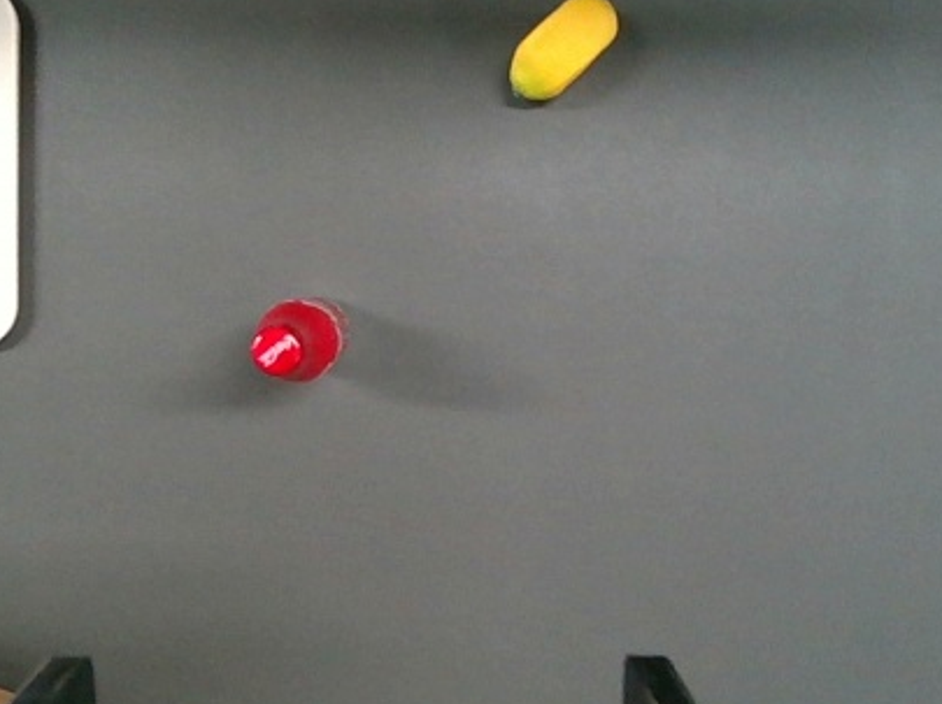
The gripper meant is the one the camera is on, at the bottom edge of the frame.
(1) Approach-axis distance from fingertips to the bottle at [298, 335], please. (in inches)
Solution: The gripper's remaining advance to be level with the bottle at [298, 335] is 13.4 in.
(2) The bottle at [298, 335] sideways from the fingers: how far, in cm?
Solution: To line the gripper up with the bottle at [298, 335], it needs to move 5.0 cm left.
